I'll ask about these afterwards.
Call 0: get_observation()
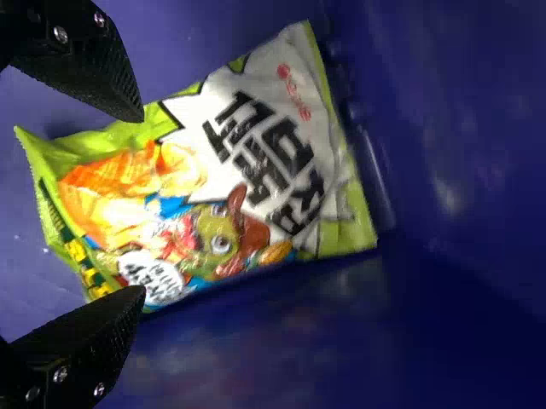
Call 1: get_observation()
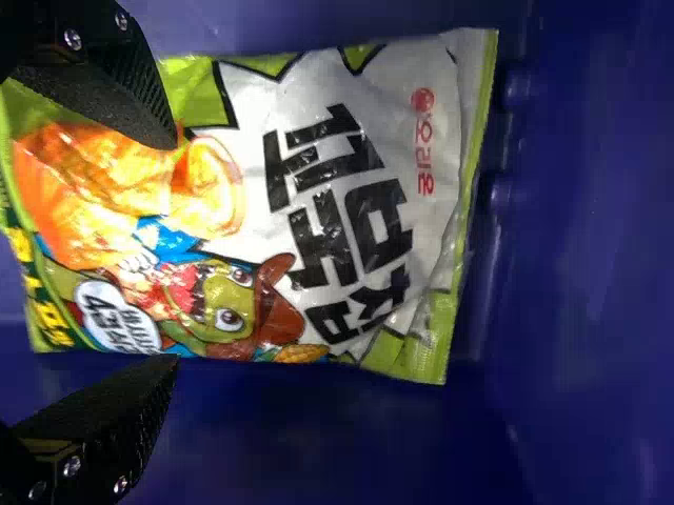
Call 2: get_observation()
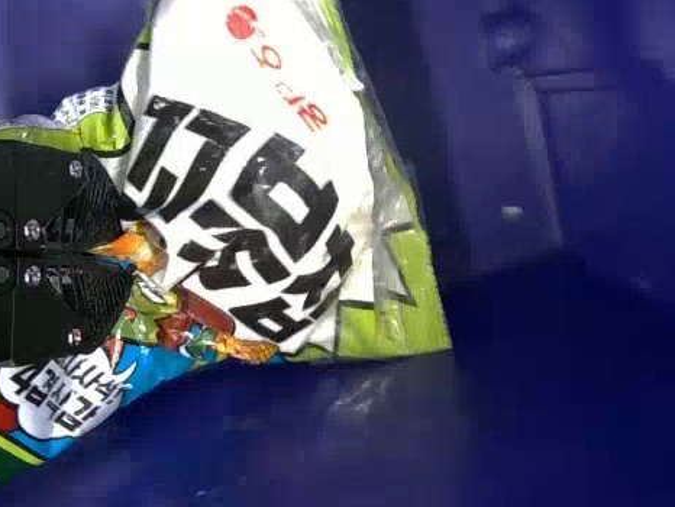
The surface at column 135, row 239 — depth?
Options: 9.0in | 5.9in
5.9in
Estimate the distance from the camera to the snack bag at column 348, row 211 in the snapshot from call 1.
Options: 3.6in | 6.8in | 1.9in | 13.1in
6.8in
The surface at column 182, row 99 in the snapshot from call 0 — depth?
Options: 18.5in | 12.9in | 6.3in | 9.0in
9.0in
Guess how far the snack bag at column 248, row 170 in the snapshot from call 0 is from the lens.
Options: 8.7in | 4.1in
8.7in
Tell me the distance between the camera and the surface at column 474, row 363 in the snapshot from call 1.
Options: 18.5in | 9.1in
9.1in
